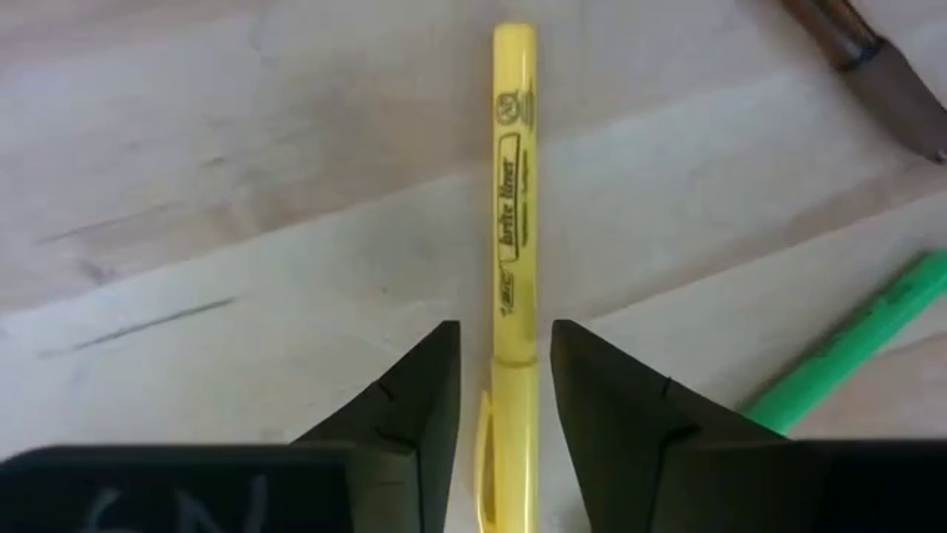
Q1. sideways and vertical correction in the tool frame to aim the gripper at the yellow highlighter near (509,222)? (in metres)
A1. 0.002 metres to the left, then 0.027 metres up.

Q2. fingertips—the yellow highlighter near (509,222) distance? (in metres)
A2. 0.028 metres.

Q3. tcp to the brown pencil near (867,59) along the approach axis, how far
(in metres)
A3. 0.034 metres.

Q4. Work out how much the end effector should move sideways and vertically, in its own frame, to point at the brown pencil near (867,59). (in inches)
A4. 3.5 inches to the right, then 2.4 inches up.

